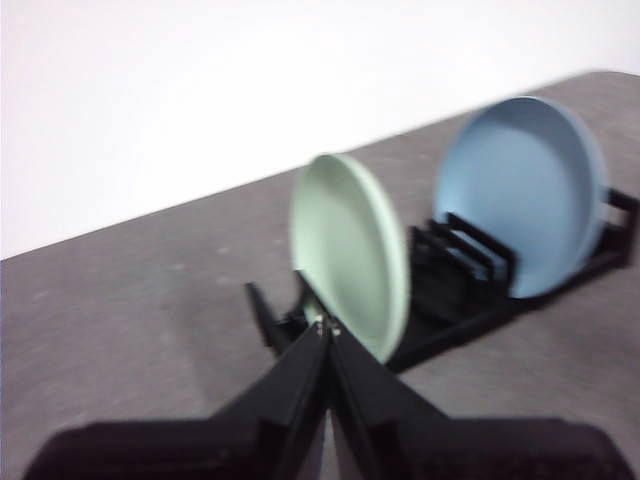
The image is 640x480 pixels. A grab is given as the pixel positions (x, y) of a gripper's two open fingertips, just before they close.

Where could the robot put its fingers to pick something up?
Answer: [[255, 341], [287, 327]]

